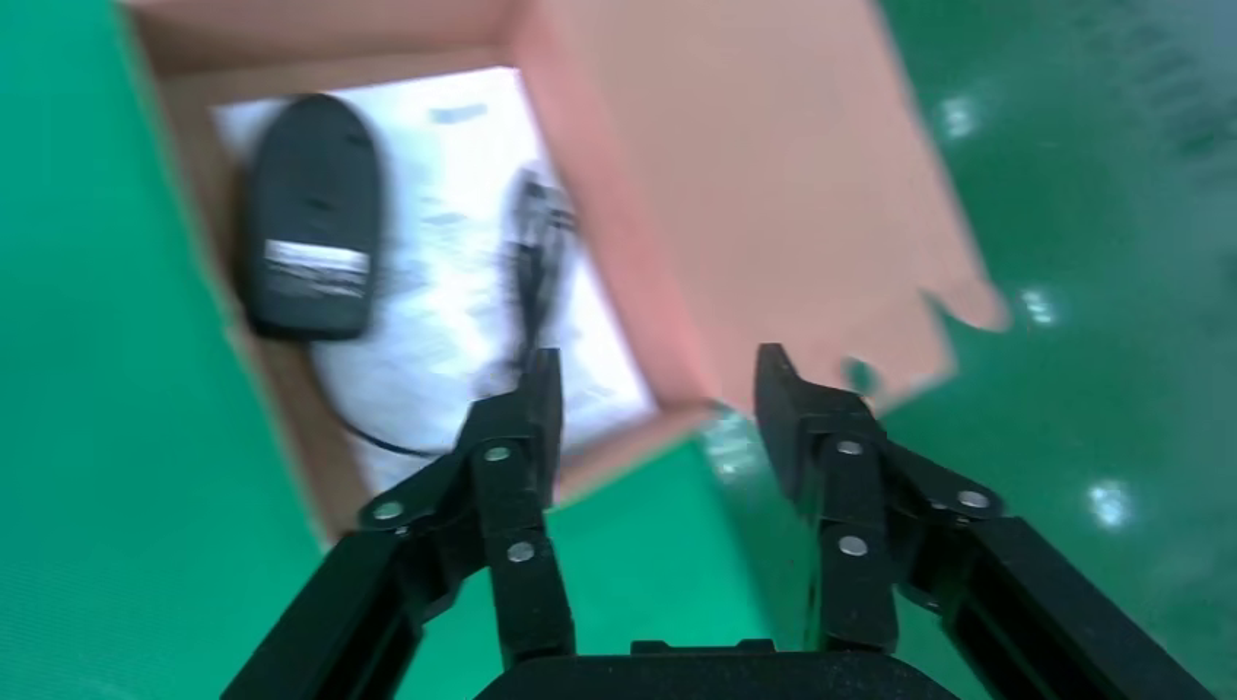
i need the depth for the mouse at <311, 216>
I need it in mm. ~284 millimetres
